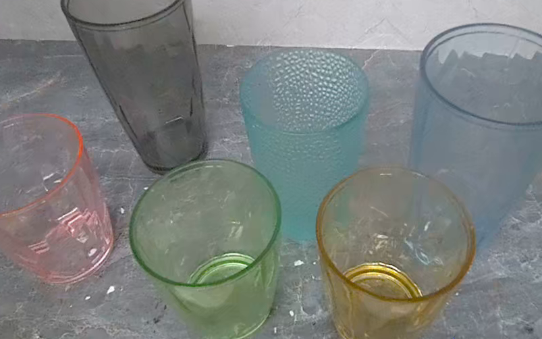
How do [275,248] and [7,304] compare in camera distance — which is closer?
[275,248]

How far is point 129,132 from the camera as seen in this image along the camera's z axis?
14.51 inches

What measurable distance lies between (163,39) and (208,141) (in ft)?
0.42

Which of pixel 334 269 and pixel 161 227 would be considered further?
pixel 161 227

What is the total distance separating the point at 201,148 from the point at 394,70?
0.699 ft

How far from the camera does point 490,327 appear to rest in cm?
28.6

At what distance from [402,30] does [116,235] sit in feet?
1.16

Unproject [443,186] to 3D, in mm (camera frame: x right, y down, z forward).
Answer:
(97, 10, 248)

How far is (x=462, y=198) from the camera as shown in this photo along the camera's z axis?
0.833 ft

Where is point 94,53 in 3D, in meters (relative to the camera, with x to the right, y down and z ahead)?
(-0.114, -0.069, 0.315)

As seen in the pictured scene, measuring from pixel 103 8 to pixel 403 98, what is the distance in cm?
26.8

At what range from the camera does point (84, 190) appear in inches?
11.69

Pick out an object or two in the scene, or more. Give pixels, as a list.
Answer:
- short amber glass (392, 262)

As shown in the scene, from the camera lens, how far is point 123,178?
1.325ft

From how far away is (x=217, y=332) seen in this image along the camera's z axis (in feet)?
0.90

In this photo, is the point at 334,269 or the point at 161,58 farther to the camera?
the point at 161,58

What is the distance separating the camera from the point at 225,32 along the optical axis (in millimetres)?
536

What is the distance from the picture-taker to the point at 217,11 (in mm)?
524
